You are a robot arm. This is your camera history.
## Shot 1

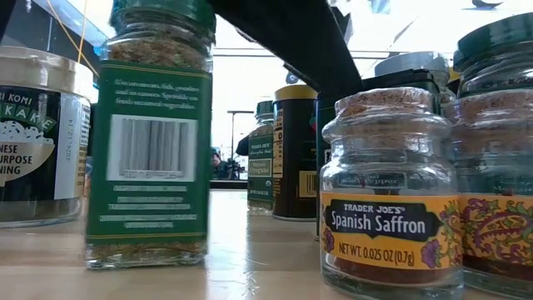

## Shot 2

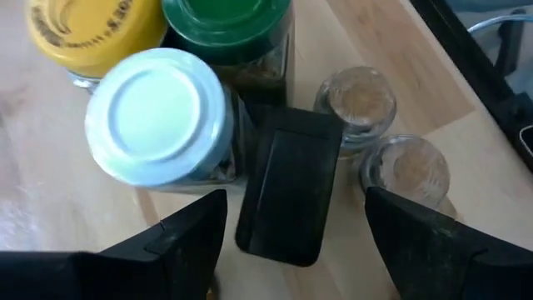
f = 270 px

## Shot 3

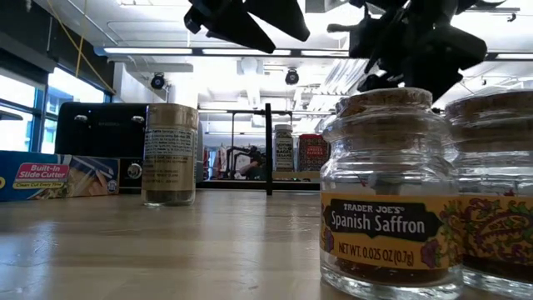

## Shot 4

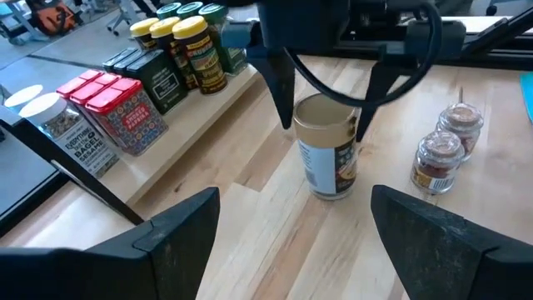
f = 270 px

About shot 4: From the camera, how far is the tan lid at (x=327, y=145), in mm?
Close to 244 mm.
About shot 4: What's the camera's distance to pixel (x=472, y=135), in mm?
Looks like 275 mm.
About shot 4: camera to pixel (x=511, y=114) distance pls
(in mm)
Close to 334 mm.
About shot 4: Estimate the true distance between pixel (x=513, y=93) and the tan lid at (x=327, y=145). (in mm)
It's about 307 mm.
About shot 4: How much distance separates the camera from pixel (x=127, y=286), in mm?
It's about 51 mm away.
